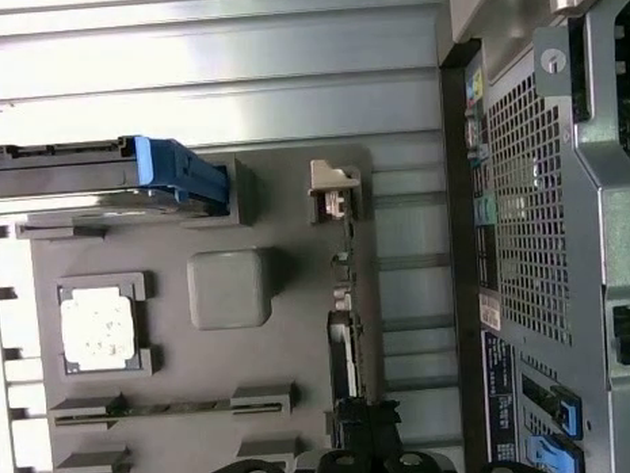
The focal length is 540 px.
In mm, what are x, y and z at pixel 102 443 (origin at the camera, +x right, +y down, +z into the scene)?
(-136, 133, 340)

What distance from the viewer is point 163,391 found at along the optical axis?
339 mm

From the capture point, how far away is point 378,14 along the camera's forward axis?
0.338 m

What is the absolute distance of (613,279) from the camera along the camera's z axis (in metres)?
0.170

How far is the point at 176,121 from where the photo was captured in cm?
34.6

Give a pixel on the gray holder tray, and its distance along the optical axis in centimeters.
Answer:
[285, 338], 33.7 centimeters

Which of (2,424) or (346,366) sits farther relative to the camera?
(2,424)

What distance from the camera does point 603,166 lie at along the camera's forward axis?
17.7cm

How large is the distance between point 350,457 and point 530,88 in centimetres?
17.9

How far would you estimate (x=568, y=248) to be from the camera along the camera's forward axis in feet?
0.640

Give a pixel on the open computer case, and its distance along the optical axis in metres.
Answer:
(535, 175), 0.223 metres

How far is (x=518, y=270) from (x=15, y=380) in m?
0.320

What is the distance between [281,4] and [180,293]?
192mm

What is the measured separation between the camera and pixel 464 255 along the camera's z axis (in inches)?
12.67

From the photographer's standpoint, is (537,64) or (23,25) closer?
(537,64)

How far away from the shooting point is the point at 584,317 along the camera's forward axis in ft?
0.604

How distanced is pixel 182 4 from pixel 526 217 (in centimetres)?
25.0

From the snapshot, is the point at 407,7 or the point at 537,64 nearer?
the point at 537,64

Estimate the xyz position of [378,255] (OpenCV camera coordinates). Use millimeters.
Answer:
(41, 12, 340)
